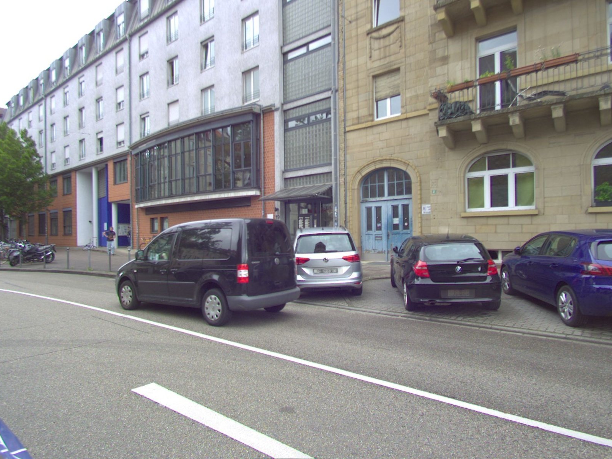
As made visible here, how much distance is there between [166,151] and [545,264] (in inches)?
916

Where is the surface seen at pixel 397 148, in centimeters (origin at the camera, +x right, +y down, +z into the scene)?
(347, -299, 1461)

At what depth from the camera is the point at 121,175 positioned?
2980cm

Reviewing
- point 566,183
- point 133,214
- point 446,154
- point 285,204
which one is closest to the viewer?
point 566,183

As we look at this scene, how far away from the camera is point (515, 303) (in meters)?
7.78

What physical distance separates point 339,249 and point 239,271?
10.9ft

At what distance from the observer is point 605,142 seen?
10.6 m

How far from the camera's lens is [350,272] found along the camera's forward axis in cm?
855

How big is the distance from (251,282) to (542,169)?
9.90 metres

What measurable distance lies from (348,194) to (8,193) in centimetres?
2985

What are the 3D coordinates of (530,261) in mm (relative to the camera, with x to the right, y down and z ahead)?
(4341, 612, 7591)

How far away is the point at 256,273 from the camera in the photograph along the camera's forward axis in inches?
231

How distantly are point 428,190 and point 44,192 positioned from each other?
110ft

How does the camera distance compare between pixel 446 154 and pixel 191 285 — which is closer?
pixel 191 285

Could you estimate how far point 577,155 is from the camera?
1091 centimetres

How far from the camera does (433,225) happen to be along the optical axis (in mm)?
13381

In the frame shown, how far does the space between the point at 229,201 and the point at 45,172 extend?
29429 millimetres

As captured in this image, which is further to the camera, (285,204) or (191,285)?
(285,204)

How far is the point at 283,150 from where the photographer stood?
61.1 ft

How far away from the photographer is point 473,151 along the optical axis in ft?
41.3

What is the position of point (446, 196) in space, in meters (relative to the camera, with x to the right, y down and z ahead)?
(4.74, -1.08, 13.12)

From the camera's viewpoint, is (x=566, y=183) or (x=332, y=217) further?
(x=332, y=217)

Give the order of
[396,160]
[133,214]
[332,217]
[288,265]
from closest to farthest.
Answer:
[288,265] → [396,160] → [332,217] → [133,214]
